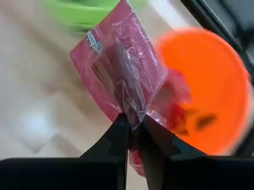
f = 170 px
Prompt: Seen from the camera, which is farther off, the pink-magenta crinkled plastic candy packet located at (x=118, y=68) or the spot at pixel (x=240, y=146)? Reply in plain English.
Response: The spot at pixel (x=240, y=146) lies farther out.

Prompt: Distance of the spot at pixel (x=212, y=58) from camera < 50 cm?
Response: yes

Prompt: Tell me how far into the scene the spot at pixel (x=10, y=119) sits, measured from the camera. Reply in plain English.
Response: Estimated at 23.8 cm.

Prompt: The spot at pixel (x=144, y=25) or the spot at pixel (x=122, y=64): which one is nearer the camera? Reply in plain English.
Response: The spot at pixel (x=122, y=64) sits closer.

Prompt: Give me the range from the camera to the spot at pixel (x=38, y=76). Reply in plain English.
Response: It's roughly 25.1 cm from the lens.

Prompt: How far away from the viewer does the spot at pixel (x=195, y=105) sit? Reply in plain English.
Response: Maybe 28.7 cm.

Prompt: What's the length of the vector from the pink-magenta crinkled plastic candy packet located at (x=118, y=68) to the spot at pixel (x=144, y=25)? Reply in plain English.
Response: Around 23.1 cm, point to point.

